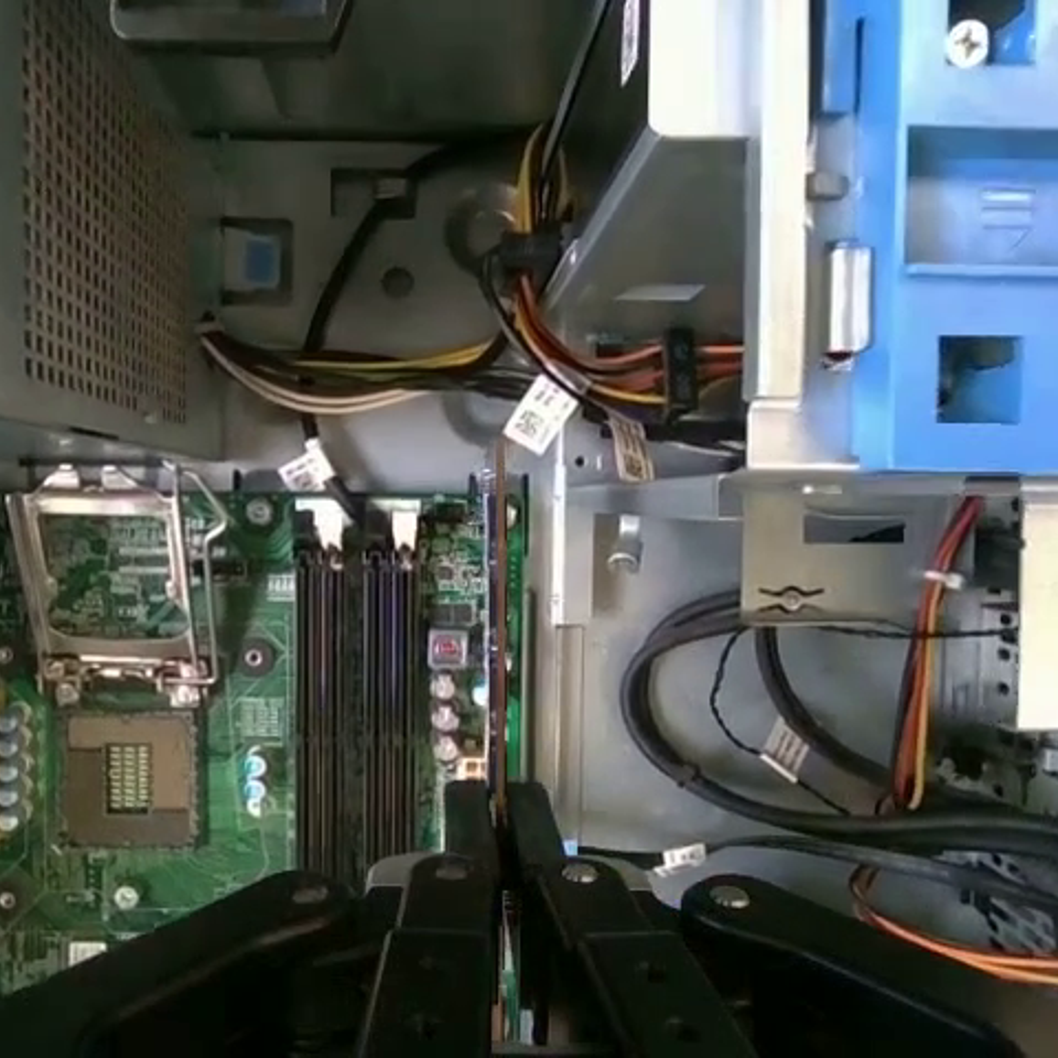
The breadth of the open processor socket is about 3.9 cm.
The scene depth at the open processor socket is 26.1 cm.
